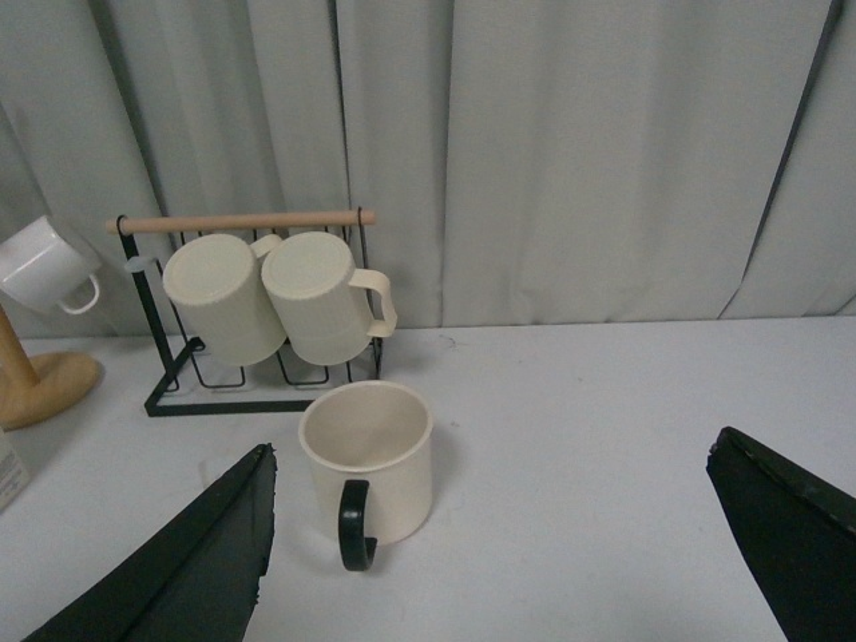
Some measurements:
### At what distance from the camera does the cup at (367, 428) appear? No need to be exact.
~17 inches

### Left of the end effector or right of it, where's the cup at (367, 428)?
left

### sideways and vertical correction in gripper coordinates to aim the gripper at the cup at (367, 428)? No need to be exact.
left by 2 inches, down by 9 inches

